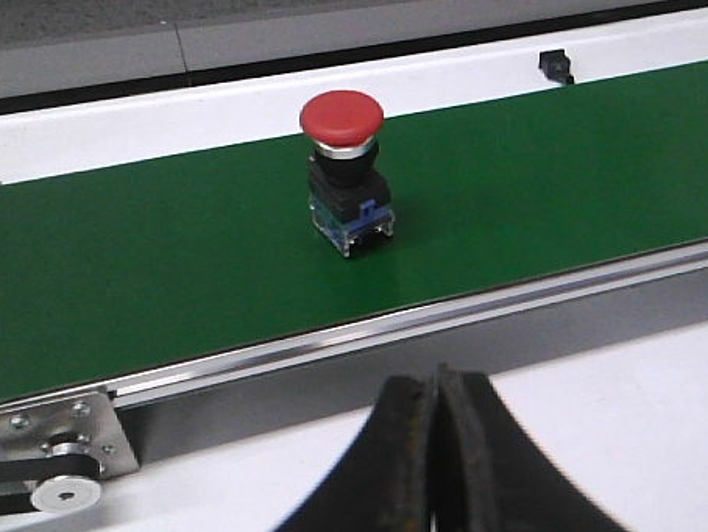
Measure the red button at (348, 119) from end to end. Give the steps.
Physical size ≈ 3.5 cm
Opposite edges: (300, 119), (382, 119)
Size in the image = 382 - 300 = 82 px
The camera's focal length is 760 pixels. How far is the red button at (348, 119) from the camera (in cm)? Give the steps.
Distance = focal length × physical size / size in the image = 760 × 3.5 / 82 = 32.4 cm
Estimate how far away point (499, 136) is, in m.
0.450
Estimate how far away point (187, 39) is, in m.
0.586
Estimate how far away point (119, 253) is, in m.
0.384
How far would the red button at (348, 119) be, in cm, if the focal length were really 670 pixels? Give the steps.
Distance = focal length × physical size / size in the image = 670 × 3.5 / 82 = 28.6 cm
